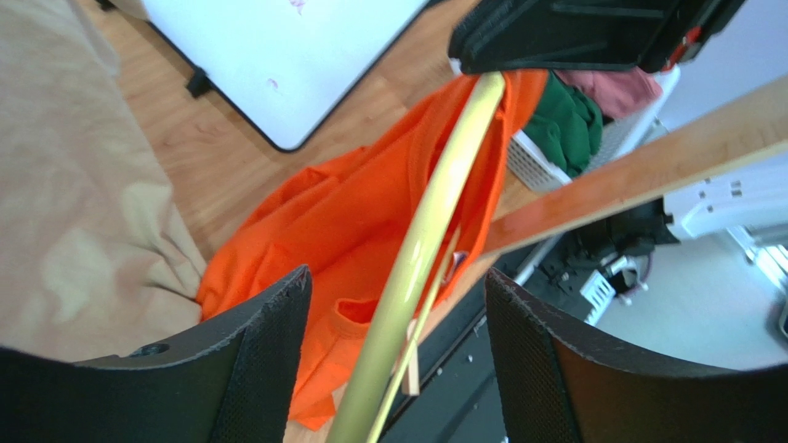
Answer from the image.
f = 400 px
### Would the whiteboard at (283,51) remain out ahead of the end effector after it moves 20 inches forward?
no

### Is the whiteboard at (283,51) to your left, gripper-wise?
yes

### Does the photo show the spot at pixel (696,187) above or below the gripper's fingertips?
above

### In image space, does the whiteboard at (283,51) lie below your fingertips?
no

